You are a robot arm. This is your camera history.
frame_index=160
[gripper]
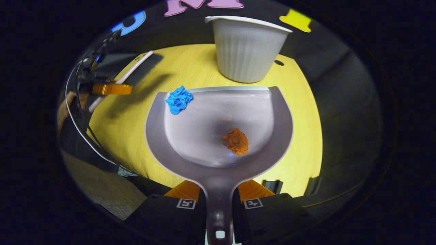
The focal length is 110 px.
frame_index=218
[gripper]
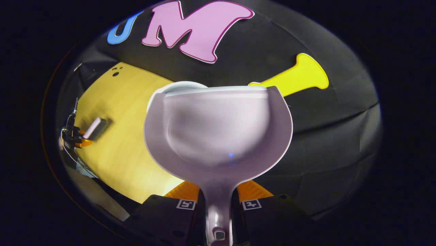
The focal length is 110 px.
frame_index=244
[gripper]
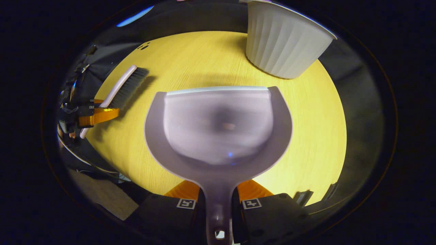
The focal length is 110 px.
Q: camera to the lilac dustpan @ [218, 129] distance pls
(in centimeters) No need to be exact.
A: Close to 16 cm.
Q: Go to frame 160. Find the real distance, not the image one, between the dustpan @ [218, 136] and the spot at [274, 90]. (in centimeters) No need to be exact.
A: Approximately 13 cm.
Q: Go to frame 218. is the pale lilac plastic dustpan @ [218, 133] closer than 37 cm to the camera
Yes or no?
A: Yes
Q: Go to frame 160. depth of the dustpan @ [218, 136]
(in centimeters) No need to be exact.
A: The dustpan @ [218, 136] sits about 16 cm away.
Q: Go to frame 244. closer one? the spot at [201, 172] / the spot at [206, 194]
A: That's the spot at [206, 194].
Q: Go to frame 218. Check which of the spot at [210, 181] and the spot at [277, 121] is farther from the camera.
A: The spot at [277, 121] is deeper.
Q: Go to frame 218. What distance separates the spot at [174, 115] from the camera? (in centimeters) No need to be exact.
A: Roughly 17 cm from the viewpoint.
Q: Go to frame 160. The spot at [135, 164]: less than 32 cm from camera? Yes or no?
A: Yes
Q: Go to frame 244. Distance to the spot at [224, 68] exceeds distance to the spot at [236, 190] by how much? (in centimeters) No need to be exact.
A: That's about 14 cm.
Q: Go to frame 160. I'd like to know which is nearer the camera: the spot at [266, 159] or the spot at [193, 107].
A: The spot at [266, 159] is closer.
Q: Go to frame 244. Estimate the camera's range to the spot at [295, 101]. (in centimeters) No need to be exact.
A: 20 cm, roughly.
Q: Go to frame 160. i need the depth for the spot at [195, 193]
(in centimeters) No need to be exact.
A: Maybe 8 cm.
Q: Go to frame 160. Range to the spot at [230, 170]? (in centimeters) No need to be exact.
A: Its depth is about 13 cm.
